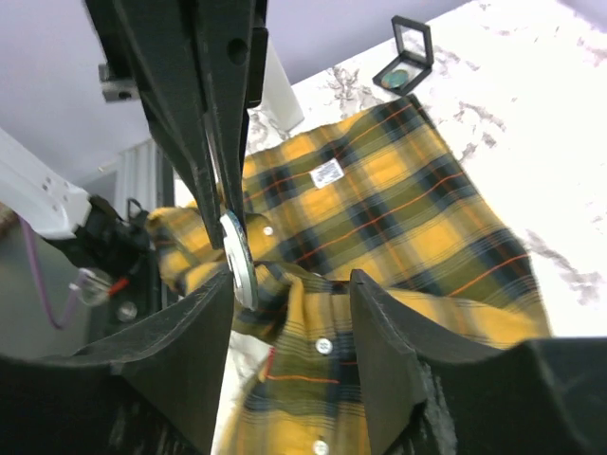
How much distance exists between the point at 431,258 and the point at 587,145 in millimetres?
244

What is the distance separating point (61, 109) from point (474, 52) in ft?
2.376

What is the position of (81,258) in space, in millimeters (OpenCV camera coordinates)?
(-310, 40, 509)

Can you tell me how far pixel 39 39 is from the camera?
57.1cm

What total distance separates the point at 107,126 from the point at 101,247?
0.327 metres

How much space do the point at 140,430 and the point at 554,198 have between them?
19.41 inches

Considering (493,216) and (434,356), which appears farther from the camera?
(493,216)

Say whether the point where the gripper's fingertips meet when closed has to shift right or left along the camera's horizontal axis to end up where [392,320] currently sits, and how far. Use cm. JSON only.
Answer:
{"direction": "right", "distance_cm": 2.7}

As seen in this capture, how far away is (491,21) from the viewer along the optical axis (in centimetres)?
61.1

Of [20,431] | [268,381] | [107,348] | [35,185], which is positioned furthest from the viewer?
[35,185]

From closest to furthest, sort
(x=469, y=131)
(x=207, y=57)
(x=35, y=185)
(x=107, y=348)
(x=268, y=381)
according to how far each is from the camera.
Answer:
(x=107, y=348), (x=207, y=57), (x=268, y=381), (x=35, y=185), (x=469, y=131)

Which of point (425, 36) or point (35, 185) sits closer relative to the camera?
point (35, 185)

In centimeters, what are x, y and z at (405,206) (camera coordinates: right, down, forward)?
(12.9, -3.0, 48.4)

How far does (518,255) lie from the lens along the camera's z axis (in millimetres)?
393

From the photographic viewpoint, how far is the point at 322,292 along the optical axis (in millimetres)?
339

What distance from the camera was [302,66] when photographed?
71.5cm

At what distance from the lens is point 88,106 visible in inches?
26.76

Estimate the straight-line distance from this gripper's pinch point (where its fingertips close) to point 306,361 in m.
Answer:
0.184

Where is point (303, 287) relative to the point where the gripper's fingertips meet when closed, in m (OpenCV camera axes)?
(0.004, 0.032, 0.185)

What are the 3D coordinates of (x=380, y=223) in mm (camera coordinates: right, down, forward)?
(97, -8, 484)

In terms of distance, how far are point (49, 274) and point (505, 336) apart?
0.723m

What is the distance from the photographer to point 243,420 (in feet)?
1.066

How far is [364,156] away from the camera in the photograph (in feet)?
1.754

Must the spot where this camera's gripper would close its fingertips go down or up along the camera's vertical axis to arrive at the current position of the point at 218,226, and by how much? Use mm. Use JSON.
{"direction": "up", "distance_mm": 21}

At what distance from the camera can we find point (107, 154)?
0.775m

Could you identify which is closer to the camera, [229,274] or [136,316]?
[229,274]

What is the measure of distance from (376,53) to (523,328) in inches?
20.72
